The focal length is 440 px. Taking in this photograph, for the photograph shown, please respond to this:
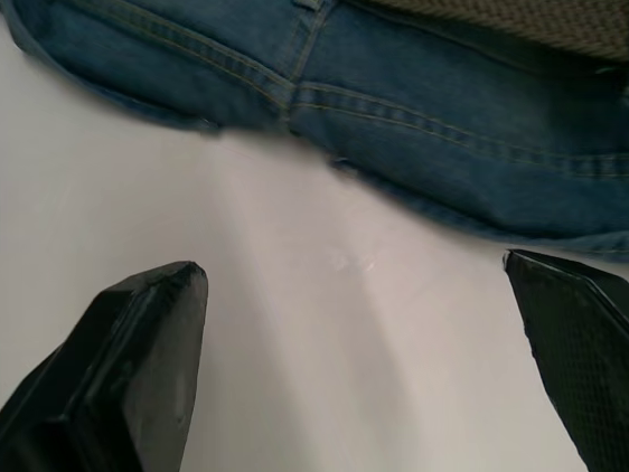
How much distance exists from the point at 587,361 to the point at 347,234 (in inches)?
5.52

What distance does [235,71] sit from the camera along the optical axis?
182mm

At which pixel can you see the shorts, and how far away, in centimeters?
(415, 111), 17.6 centimeters

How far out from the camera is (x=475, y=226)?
7.36 inches

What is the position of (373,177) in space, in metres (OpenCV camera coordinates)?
(0.028, -0.028, 0.204)

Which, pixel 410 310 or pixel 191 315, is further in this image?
pixel 410 310

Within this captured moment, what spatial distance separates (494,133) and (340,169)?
0.07m

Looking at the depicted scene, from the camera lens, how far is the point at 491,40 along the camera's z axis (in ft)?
0.55

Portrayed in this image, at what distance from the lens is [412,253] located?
0.657ft

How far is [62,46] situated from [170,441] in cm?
19.2

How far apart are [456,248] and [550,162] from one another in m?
0.05

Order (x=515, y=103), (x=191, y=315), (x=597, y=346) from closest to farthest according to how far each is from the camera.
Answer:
(x=597, y=346) → (x=191, y=315) → (x=515, y=103)

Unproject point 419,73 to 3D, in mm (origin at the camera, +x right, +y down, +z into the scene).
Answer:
(43, -66, 175)

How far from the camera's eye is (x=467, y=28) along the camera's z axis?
16.6 centimetres

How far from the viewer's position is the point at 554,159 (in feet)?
0.56

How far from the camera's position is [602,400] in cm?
6.7

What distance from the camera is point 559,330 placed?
3.06 inches

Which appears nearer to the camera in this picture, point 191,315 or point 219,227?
point 191,315
